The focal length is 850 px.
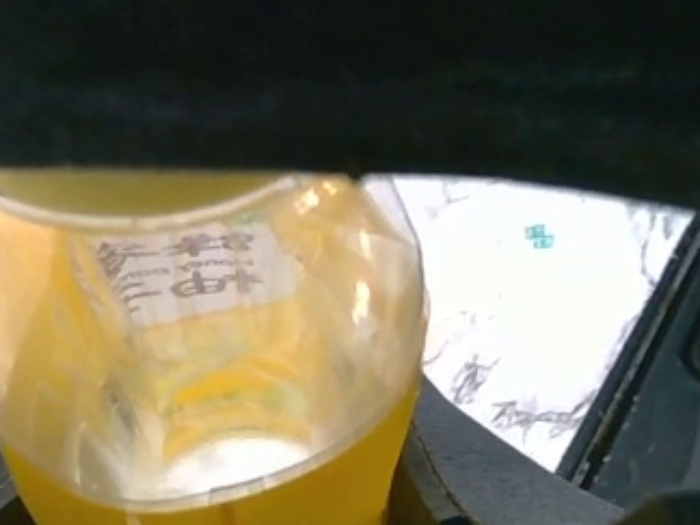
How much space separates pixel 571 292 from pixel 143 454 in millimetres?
398

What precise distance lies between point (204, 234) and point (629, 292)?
432 millimetres

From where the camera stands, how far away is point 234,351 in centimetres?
7.4

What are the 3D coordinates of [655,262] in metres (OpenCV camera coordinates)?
(0.167, 0.000, 0.478)

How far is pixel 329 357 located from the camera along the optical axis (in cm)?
7.9

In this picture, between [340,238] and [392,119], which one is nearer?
[392,119]

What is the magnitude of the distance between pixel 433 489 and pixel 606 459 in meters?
0.38

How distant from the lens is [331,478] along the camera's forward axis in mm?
85

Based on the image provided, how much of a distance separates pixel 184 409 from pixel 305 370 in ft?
0.04

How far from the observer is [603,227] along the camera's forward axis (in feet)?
1.54

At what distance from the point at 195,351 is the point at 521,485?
0.117 ft

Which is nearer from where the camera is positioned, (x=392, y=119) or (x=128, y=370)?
(x=392, y=119)

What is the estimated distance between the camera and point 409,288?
87mm

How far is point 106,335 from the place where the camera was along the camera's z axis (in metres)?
0.07

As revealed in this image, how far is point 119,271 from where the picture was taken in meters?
0.07

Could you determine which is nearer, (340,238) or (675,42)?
(675,42)

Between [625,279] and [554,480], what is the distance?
1.319 ft

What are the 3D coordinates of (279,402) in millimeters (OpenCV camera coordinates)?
(-7, 13, 78)

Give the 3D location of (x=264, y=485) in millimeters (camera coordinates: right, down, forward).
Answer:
(-8, 21, 80)

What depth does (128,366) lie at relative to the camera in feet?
0.23

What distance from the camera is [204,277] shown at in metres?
0.07
